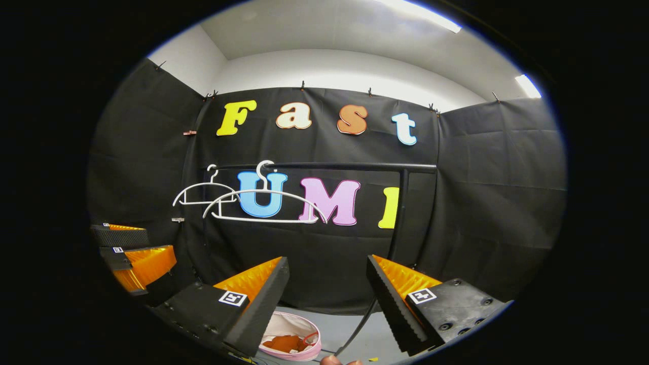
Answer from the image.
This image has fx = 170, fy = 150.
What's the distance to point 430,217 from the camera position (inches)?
It's about 38.1 in away.
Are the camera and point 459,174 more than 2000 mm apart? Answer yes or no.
No
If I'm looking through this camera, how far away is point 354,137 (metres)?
About 0.986 m.
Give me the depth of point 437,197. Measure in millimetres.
944 mm or so.
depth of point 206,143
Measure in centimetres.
I'd estimate 90.0 cm.
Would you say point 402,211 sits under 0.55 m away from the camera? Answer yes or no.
Yes
